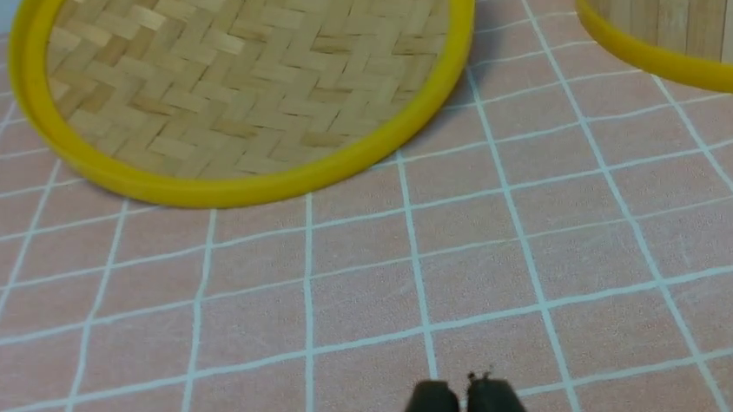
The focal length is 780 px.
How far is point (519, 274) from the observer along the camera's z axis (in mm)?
324

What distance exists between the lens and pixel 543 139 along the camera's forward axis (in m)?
0.394

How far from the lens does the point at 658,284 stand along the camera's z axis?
0.304 m

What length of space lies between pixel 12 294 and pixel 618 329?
0.902 ft

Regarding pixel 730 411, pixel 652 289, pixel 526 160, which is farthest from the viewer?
pixel 526 160

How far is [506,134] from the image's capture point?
403mm

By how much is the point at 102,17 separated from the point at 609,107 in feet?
0.990

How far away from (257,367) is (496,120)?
0.186 m

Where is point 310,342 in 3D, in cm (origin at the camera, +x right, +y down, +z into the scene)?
(-2.3, 5.5, 31.9)

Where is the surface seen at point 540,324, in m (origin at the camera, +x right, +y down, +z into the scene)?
(0.068, 0.047, 0.301)

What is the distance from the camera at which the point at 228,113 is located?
1.477 ft

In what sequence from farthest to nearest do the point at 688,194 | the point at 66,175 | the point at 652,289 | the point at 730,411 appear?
the point at 66,175
the point at 688,194
the point at 652,289
the point at 730,411

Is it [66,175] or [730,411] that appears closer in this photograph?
[730,411]

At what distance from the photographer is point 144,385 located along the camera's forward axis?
0.321m

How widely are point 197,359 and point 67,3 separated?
26.9cm

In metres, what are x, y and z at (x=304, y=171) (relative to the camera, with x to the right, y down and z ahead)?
(-0.031, -0.017, 0.397)

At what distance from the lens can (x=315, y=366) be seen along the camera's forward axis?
30.9 centimetres

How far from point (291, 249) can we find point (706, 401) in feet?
0.627

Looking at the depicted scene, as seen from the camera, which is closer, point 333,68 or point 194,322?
point 194,322

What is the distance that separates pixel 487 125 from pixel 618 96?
0.233 ft

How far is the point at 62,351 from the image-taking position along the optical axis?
1.133 feet

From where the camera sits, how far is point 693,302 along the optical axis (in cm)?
29.4
